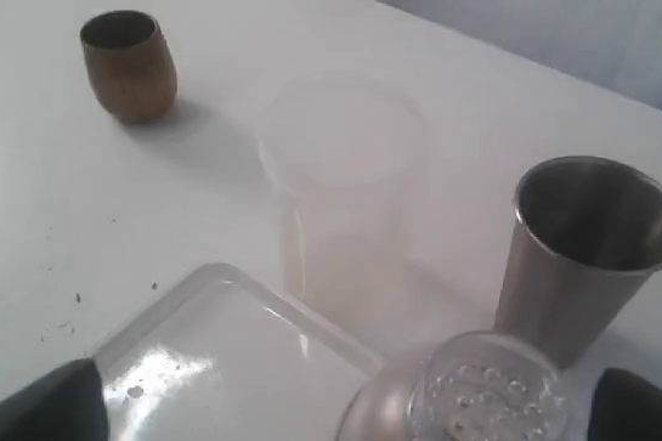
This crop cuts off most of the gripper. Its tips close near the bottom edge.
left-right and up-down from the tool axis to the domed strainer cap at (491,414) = 41 millimetres right, 26 millimetres down.
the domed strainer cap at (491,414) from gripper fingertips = 66 millimetres.
